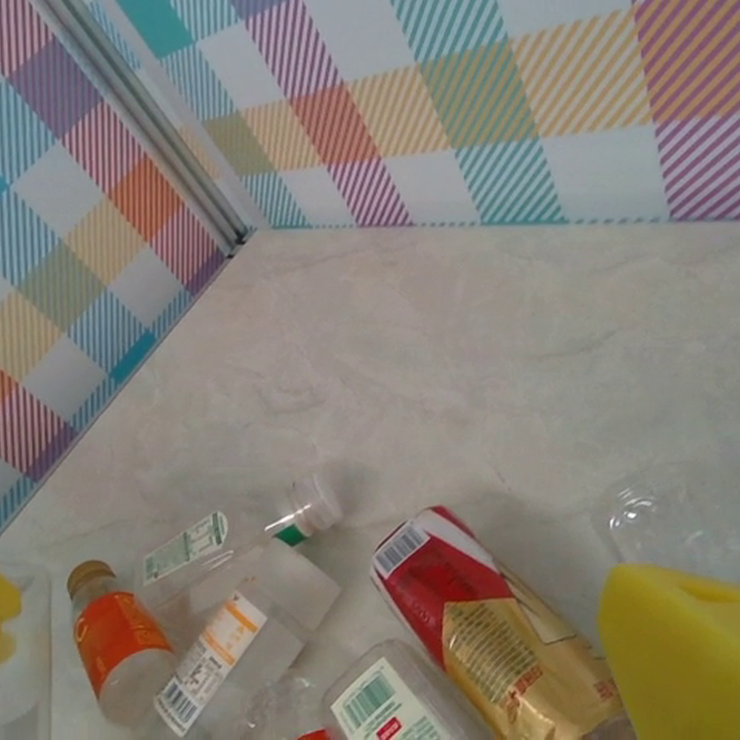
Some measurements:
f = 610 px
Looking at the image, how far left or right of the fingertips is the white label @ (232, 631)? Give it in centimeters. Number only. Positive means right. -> -3
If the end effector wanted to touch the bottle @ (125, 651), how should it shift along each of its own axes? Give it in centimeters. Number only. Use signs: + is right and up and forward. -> [-11, -28, 22]
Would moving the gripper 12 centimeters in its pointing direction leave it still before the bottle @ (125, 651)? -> yes
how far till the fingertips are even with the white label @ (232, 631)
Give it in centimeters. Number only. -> 20
